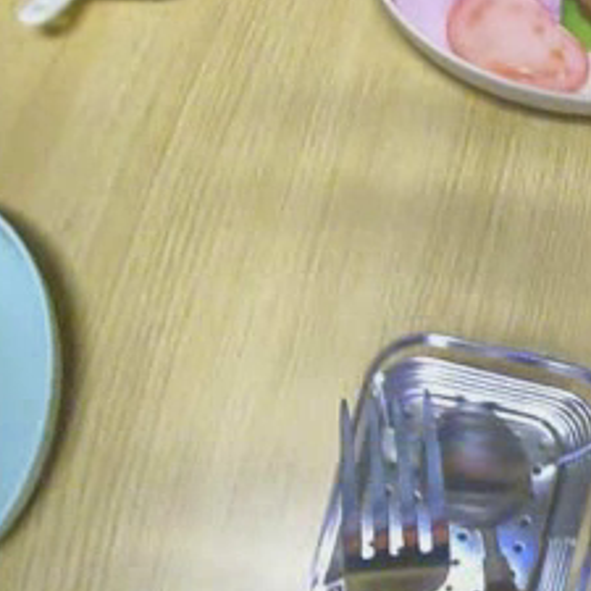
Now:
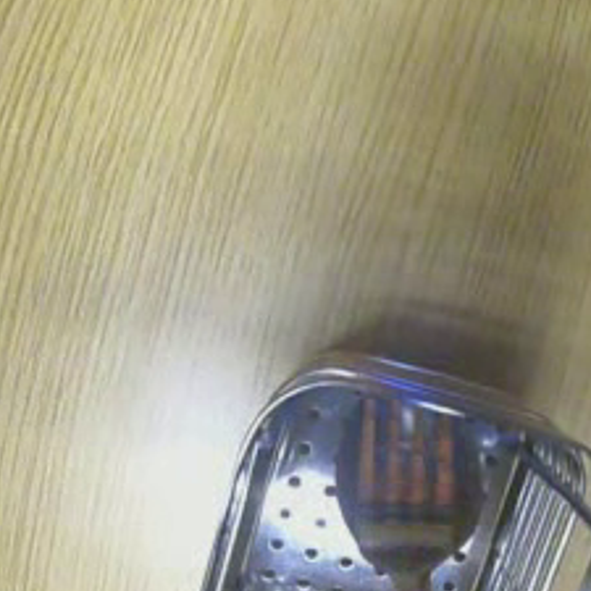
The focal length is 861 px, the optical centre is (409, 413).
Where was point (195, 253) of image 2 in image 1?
[306, 331]
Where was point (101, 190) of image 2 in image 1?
[234, 287]
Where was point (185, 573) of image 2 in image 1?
out of view
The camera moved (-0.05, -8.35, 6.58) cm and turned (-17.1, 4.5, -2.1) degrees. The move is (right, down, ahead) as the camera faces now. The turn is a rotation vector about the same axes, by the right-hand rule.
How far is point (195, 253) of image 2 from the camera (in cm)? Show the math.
Same point in image 1: (306, 331)
Lens distortion: too large to triangulate
Depth ≈ 24.8 cm
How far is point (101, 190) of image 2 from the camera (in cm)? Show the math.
Same point in image 1: (234, 287)
Lens distortion: too large to triangulate
Depth ≈ 24.3 cm
